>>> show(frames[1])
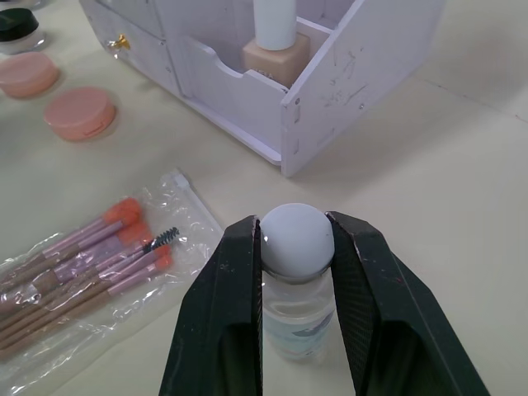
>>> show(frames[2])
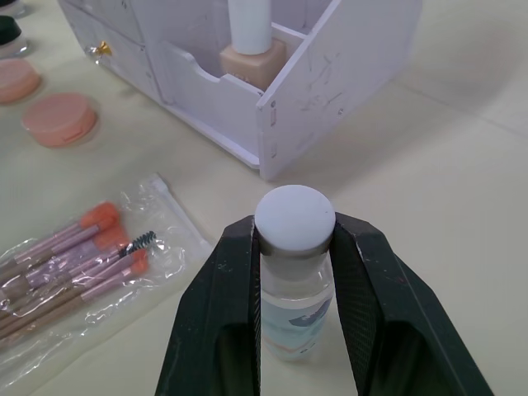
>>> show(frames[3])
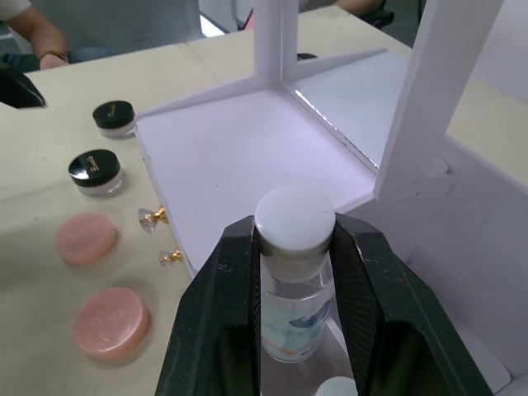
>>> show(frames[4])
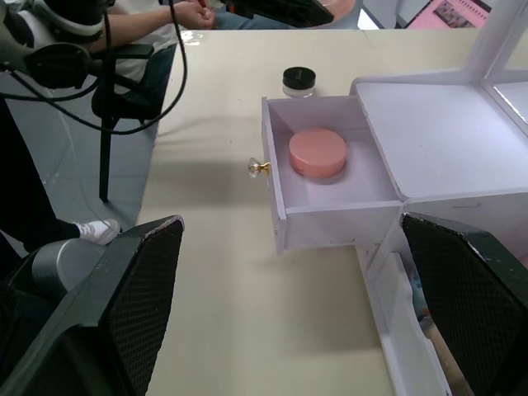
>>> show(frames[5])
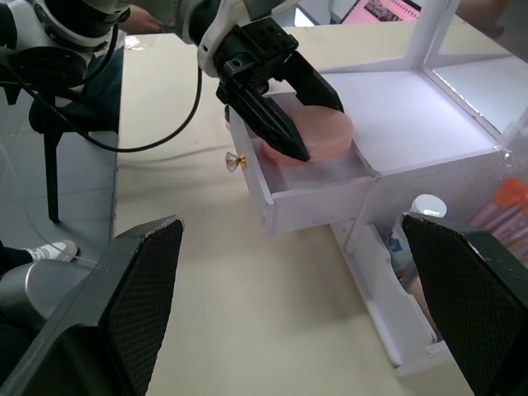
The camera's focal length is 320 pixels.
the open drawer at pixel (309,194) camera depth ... 24.1cm.
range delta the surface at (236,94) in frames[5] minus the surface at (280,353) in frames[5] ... -4.1cm.
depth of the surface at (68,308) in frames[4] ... 5.8cm.
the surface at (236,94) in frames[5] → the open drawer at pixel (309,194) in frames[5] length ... 8.9cm.
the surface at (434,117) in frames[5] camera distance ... 30.3cm.
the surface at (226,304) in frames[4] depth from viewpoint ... 29.7cm.
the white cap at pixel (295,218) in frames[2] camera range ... 8.7cm.
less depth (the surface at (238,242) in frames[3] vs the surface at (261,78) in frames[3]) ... The surface at (238,242) in frames[3].
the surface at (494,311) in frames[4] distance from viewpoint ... 6.3cm.
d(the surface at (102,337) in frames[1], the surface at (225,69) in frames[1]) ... 18.2cm.
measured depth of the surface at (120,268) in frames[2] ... 19.8cm.
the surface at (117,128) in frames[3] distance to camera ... 43.2cm.
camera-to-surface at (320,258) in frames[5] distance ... 33.7cm.
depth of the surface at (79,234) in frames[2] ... 21.1cm.
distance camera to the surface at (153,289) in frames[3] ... 28.6cm.
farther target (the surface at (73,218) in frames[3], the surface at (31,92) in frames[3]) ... The surface at (73,218) in frames[3].
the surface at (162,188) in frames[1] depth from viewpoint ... 23.7cm.
